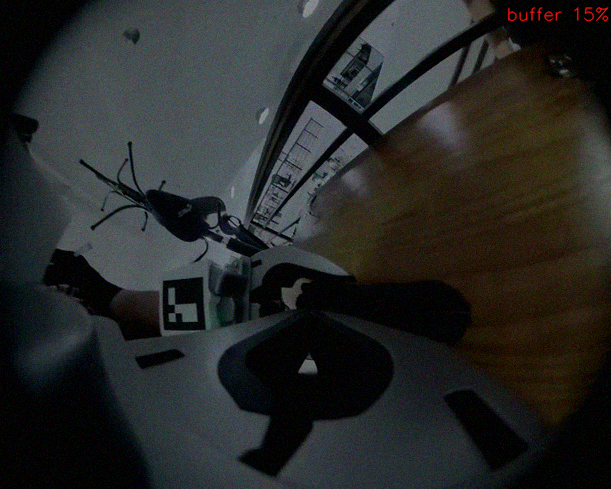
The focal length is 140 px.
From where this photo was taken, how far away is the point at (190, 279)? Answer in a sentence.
The distance from the camera to the point at (190, 279) comes out to 0.118 meters.

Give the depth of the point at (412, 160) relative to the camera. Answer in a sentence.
Seen from the camera, the point at (412, 160) lies at a depth of 0.204 meters.

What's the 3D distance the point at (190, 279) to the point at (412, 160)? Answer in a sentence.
The Euclidean distance from the point at (190, 279) to the point at (412, 160) measures 0.362 meters.

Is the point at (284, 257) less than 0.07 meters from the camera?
Nope.

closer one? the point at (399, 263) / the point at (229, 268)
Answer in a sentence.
Of the two, the point at (399, 263) and the point at (229, 268), the one nearest the camera is the point at (229, 268).

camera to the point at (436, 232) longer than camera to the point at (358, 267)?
Nope.

